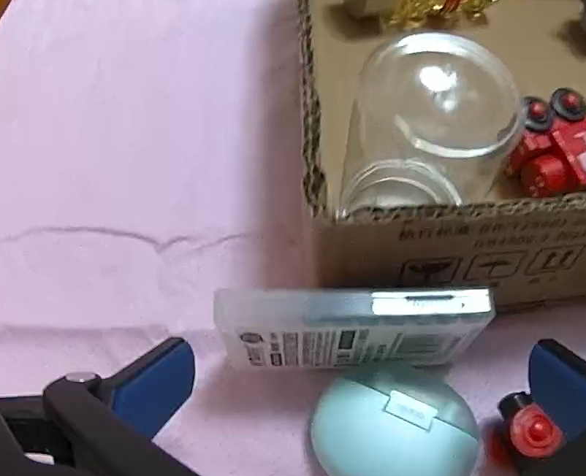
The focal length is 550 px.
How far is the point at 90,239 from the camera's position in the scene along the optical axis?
0.237 m

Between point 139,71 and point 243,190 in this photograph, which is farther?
point 139,71

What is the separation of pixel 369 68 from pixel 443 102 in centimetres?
2.4

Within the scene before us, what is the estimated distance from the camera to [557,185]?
0.212 m

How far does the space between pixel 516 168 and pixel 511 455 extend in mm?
123

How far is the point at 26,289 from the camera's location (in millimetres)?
223

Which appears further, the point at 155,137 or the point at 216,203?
the point at 155,137

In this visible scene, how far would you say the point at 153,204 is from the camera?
24.7cm

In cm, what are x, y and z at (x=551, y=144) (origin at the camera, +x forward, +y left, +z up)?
(21.4, -11.1, 4.0)

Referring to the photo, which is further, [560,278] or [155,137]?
[155,137]

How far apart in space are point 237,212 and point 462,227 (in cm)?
11.6

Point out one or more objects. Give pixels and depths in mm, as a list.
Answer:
- pink cloth [91,134]: 272 mm

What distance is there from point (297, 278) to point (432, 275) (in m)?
0.064

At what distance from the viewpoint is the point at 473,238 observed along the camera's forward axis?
6.35 inches

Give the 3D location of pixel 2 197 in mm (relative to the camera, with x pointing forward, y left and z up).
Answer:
(250, 150, 19)

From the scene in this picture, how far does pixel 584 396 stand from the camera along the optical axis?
0.332 feet

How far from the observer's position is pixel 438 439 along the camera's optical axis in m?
0.169

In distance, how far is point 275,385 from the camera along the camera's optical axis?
7.95 inches
